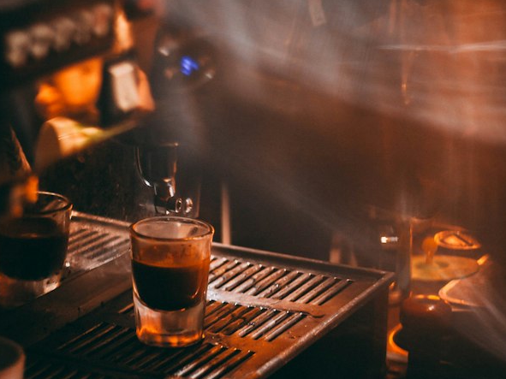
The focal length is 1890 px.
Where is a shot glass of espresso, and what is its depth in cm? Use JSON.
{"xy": [169, 279], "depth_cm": 99.9}
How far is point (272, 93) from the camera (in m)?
1.360
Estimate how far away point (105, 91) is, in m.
0.885
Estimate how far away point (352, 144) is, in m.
1.441
